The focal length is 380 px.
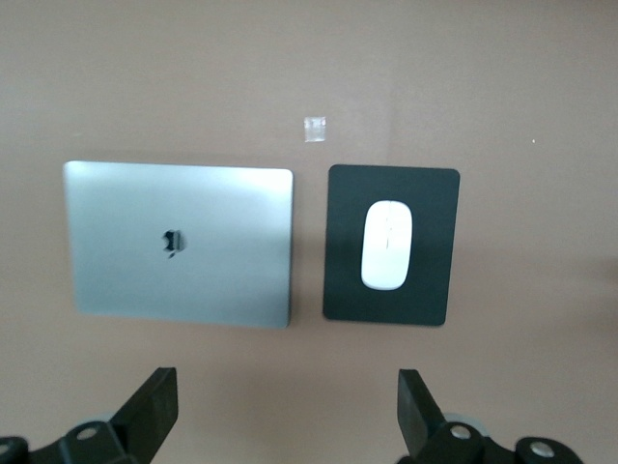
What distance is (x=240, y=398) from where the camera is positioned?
1.772 ft

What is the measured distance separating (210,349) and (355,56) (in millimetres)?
433

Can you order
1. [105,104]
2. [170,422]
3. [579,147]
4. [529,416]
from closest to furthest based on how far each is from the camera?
[170,422], [579,147], [105,104], [529,416]

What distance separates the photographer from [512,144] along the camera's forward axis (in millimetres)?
451

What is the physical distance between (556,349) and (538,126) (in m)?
0.291

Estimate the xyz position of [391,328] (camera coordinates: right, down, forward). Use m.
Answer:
(0.107, 0.124, 0.504)

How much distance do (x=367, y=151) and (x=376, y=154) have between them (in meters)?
0.011

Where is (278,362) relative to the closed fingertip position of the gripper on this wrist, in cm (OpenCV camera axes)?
(-3.7, 11.6, 36.1)

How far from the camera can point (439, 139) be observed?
45.7 cm

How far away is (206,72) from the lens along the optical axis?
464mm

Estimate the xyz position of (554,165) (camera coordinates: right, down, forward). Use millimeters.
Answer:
(296, -86, 452)

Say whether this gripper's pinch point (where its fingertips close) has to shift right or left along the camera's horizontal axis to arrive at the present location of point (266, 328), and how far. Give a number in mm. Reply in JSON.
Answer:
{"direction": "left", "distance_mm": 53}

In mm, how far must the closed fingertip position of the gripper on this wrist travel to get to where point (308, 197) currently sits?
336

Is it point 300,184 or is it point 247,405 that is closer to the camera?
point 300,184

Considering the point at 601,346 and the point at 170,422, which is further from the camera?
the point at 601,346

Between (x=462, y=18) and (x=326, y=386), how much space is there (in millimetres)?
498

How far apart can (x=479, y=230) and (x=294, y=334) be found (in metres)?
0.280

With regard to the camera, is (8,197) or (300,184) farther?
(8,197)

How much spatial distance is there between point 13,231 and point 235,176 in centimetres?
33.4

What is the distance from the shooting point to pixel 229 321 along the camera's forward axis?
0.512 metres

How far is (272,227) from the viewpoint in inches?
18.97

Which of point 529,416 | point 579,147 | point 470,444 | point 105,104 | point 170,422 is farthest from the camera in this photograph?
point 529,416

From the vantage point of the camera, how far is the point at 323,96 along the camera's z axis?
458 mm

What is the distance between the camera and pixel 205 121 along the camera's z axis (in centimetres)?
47.5

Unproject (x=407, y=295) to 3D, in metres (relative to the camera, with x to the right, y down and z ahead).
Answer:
(0.127, 0.078, 0.494)

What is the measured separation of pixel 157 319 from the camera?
0.527 metres

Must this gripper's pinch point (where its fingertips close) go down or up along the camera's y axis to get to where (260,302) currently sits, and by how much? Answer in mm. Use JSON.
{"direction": "down", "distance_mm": 26}
